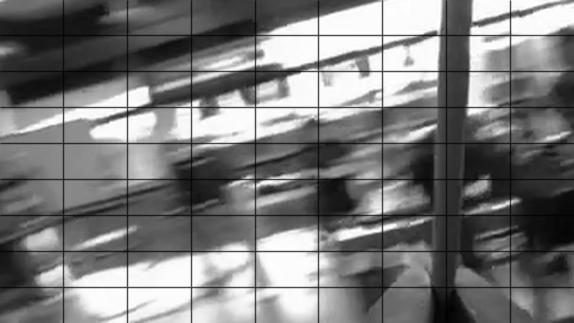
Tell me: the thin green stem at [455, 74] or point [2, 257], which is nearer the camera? the thin green stem at [455, 74]
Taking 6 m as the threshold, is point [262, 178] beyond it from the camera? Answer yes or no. no
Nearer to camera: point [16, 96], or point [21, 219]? point [21, 219]
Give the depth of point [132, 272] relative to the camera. 4.48 m
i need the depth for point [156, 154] 4.51 m
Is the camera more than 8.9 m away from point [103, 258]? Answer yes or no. no
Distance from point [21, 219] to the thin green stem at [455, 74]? 4.26 m
